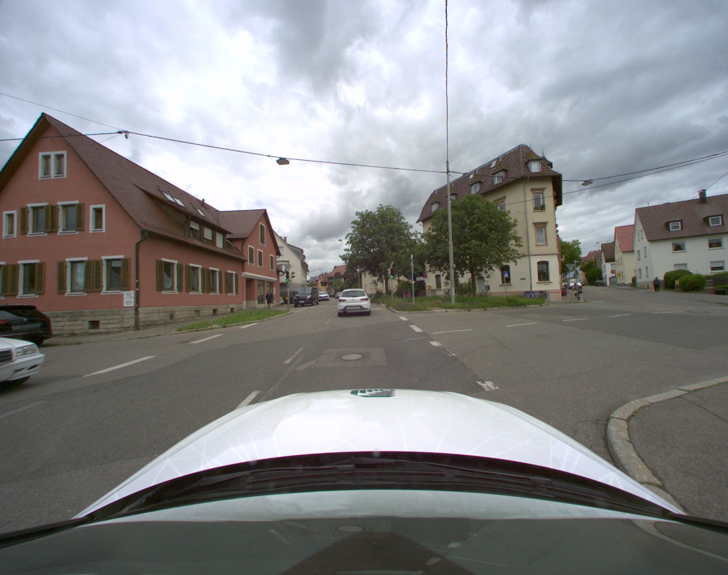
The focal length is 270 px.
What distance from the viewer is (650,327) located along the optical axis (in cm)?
831

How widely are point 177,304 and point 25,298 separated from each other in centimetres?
628

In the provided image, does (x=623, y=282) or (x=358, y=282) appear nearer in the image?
(x=623, y=282)

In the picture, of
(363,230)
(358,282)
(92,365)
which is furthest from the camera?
(358,282)

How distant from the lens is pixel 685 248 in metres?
35.4

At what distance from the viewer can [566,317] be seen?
37.6 feet

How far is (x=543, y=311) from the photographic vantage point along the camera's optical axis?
45.9ft

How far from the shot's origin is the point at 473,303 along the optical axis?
16.4 m

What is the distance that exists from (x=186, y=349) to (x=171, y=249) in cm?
980

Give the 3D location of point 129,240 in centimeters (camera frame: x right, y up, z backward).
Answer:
(-1121, 210, -1274)

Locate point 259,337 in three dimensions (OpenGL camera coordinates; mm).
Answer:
(-3595, -1660, -8935)

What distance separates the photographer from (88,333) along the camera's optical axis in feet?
41.6

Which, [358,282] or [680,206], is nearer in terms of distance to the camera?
[680,206]

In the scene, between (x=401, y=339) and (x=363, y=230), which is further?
(x=363, y=230)

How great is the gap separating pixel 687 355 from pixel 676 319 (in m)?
7.03

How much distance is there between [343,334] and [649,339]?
8.01 m

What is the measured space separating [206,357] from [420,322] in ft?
24.2

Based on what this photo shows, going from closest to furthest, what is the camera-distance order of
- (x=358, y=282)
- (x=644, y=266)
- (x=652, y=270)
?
(x=652, y=270) < (x=644, y=266) < (x=358, y=282)

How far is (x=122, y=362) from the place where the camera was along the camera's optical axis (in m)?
6.44

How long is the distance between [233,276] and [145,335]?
33.3 ft

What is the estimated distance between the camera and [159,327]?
13382 millimetres

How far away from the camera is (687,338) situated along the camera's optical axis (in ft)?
22.0

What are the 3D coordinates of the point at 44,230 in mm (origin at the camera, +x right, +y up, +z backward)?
(-16851, 2825, -14147)
